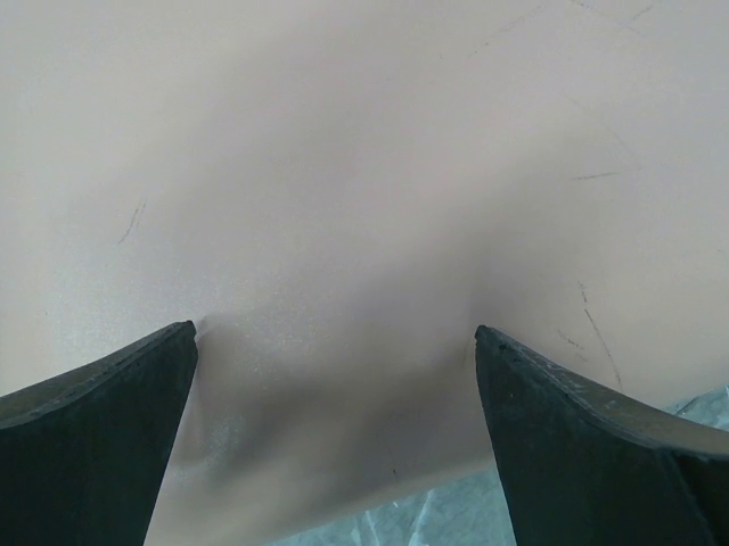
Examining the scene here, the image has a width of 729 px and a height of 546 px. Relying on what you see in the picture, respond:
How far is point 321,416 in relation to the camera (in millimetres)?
172

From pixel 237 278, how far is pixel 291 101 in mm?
71

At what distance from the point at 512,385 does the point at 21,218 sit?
0.190 m

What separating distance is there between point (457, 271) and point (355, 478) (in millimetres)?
81

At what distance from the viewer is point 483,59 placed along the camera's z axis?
18.8 centimetres

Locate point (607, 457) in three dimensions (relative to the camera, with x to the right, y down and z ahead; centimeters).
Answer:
(3.6, 2.8, 7.3)

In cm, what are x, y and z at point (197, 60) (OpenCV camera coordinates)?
(-6.6, -8.4, 19.3)

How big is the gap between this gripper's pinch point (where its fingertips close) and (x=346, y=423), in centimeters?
4.2

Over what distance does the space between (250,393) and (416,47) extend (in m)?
0.144

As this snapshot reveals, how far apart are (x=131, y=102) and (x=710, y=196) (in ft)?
0.725

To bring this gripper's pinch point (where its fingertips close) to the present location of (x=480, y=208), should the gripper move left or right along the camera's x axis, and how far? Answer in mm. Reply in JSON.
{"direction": "right", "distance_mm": 51}

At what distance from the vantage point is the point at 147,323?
0.176 m

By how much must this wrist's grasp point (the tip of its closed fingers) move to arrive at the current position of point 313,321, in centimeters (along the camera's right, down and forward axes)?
(-0.8, -0.1, 2.6)

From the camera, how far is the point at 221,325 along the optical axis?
175mm

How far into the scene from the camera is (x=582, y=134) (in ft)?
0.602

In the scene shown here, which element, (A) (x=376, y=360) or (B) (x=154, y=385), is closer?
(B) (x=154, y=385)

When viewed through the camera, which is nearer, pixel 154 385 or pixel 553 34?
pixel 154 385

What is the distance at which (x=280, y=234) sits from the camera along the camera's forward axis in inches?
7.07

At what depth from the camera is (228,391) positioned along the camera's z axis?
0.561 feet

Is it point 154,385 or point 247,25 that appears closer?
point 154,385

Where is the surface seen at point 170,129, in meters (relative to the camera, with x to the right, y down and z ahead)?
(-0.076, -0.056, 0.189)

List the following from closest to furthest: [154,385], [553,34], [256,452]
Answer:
[154,385] < [256,452] < [553,34]

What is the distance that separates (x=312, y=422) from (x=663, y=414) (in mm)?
115

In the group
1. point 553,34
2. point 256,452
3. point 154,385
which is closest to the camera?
point 154,385

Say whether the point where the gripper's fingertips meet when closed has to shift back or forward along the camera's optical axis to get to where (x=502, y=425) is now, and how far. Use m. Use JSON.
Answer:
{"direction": "back", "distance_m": 0.027}

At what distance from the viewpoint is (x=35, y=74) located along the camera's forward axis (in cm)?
19.7

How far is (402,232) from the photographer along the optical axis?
0.584 ft
